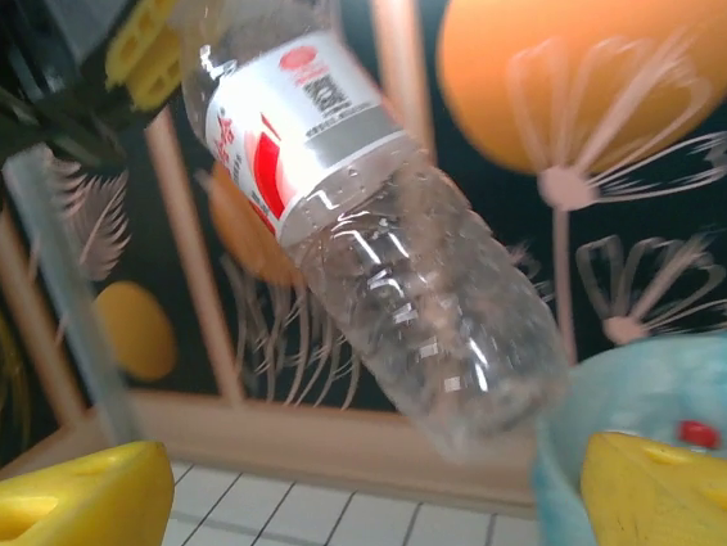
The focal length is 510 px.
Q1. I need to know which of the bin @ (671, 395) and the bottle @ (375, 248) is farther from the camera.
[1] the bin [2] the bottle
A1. 1

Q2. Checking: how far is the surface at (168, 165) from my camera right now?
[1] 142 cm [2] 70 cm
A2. 2

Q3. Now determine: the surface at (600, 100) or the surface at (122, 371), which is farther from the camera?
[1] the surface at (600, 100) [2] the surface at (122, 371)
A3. 2

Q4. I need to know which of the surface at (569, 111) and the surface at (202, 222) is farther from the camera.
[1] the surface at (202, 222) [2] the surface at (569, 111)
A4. 1

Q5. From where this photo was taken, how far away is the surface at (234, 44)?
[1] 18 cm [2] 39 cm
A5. 1

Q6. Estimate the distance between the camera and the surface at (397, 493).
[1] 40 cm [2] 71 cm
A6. 2

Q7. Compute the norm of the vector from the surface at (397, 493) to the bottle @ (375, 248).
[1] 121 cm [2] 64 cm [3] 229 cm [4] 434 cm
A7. 2

